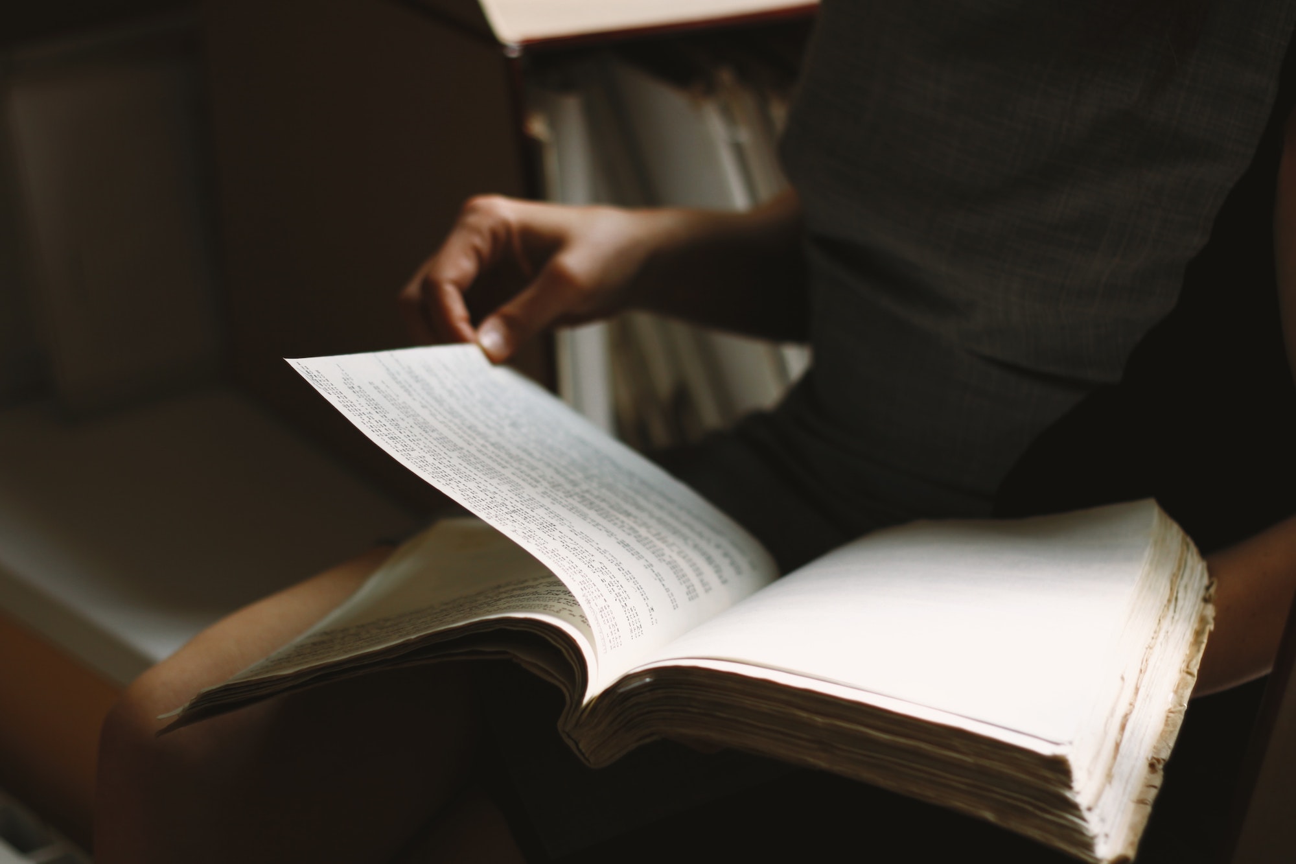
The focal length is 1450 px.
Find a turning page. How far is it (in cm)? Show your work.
Pixel: (553, 489)
Opposite edges: (289, 361), (728, 606)
Span in pixels = √((728 - 289)² + (606 - 361)²) = 503 px
True span ≈ 20.0 cm
Distance = focal length · true span / span in pixels = 1450 · 20.0 / 503 = 57.7 cm
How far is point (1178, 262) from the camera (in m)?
0.635
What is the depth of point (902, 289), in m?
0.734
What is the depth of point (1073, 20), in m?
0.645
